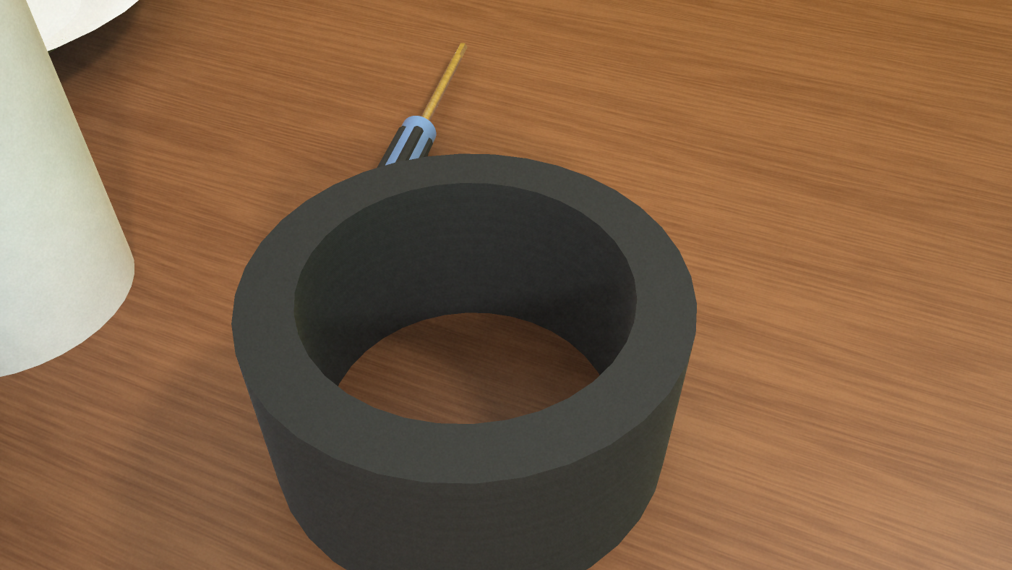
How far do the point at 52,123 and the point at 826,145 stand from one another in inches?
10.13

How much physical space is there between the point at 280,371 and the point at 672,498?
0.099 m

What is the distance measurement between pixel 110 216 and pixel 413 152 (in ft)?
0.320

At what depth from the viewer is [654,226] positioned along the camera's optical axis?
19.7cm

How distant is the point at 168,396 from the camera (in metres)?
0.219

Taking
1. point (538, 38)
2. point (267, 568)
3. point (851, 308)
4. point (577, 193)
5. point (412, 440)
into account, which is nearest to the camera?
point (412, 440)

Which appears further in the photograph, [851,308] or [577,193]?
[851,308]

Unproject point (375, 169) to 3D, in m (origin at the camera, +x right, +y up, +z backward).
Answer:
(-0.034, 0.030, -0.213)

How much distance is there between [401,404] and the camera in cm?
21.8

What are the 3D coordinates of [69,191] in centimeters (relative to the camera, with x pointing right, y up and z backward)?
(-11.5, 2.5, -21.4)

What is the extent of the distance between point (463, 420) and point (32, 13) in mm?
304

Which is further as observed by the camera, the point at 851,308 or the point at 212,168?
the point at 212,168

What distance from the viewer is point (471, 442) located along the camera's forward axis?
15.1 cm

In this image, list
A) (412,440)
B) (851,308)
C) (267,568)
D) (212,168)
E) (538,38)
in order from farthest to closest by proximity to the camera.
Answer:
(538,38) → (212,168) → (851,308) → (267,568) → (412,440)

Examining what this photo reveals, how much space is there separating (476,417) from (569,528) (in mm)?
55

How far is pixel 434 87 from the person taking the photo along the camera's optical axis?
1.099ft

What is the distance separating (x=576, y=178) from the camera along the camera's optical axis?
0.211 meters

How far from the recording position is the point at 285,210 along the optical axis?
0.277 metres

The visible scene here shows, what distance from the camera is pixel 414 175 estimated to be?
211 mm

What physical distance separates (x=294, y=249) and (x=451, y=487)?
7.4 centimetres

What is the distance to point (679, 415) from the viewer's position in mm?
216

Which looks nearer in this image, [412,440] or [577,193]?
[412,440]

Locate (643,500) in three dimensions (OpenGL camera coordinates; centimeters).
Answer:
(3.2, -5.0, -18.7)
